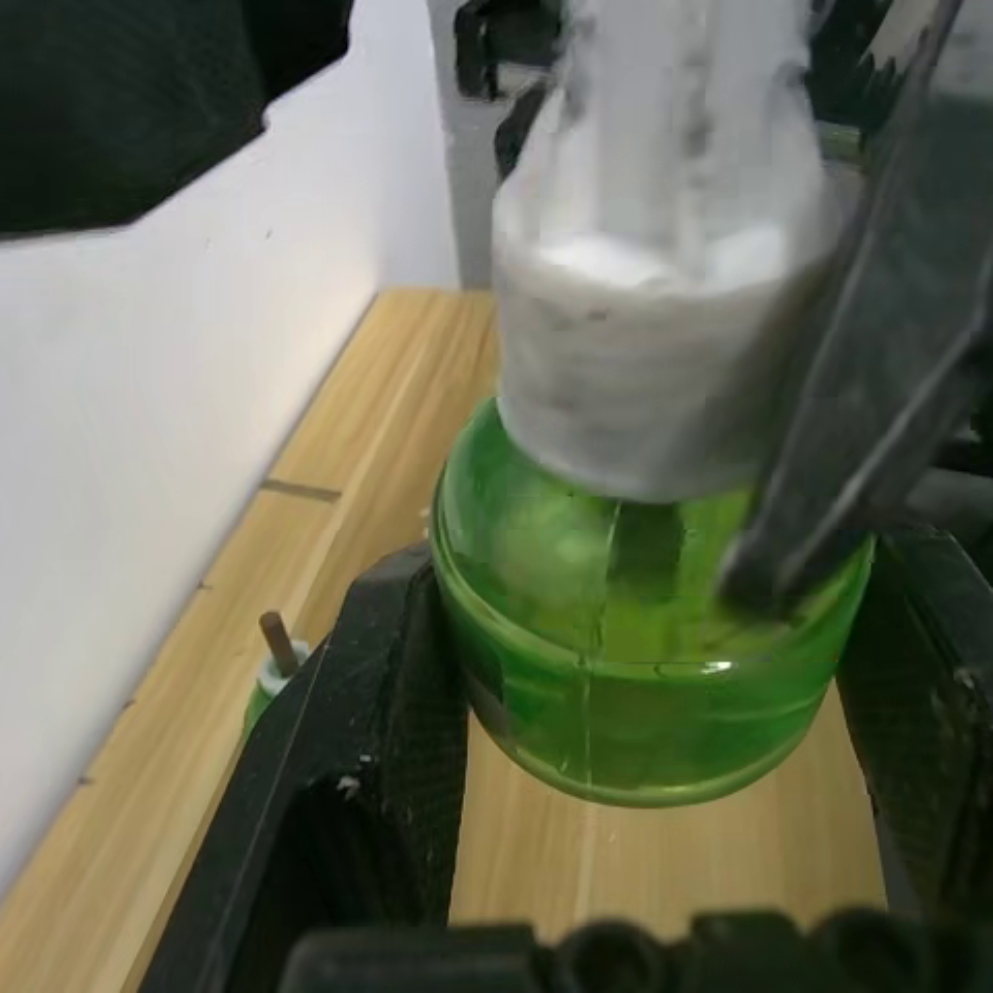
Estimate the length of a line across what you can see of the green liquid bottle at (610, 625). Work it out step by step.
Physical size ~ 4.0 cm
Opposite edges: (433, 560), (821, 703)
Size in the image = sqrt((821 - 433)**2 + (703 - 560)**2) = 414 px
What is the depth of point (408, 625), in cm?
7.2
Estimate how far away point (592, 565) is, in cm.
6.6
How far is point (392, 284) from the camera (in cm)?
59.0
